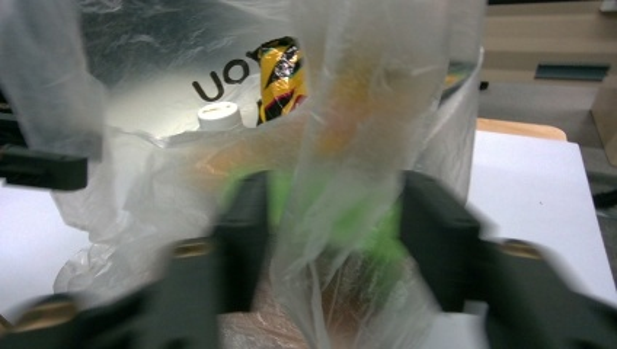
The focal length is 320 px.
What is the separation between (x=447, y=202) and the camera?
0.259 ft

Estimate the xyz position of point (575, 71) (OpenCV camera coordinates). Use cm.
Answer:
(101.6, -38.9, 119.2)

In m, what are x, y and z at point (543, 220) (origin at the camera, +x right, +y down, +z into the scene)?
(0.242, 0.047, 0.322)

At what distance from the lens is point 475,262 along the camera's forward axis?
2.77 inches

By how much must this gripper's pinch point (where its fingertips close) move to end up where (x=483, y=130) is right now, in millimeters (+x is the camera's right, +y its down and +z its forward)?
(274, -77, 393)

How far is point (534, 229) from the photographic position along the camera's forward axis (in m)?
0.315

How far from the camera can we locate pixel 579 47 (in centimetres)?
114.1

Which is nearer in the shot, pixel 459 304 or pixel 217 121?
pixel 459 304

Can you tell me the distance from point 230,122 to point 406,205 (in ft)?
0.526

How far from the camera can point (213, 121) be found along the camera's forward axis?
217 mm

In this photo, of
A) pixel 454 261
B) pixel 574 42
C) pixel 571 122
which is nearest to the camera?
pixel 454 261

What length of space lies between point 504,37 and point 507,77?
172 mm

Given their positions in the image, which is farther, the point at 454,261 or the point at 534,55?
the point at 534,55

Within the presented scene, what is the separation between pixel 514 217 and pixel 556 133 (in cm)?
25.6

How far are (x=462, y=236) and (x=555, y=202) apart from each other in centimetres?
35.8

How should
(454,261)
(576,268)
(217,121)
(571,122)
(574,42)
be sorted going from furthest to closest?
(571,122)
(574,42)
(576,268)
(217,121)
(454,261)

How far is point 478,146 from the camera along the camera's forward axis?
443 millimetres

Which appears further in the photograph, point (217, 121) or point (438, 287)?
point (217, 121)

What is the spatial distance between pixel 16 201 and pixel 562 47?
162.6cm

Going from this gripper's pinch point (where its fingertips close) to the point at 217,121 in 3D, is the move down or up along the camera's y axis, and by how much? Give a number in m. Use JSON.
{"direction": "up", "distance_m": 0.043}

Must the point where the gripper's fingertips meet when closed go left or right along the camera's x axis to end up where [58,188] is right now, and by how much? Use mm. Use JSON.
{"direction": "left", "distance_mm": 159}

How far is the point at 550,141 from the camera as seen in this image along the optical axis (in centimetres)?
43.4

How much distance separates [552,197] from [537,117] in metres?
1.667

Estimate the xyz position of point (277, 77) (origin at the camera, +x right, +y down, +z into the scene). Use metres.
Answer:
(-0.023, -0.072, 0.234)

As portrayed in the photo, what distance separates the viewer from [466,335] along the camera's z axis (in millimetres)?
240

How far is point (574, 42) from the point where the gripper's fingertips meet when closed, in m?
1.487

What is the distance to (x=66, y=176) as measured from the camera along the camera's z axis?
18.7cm
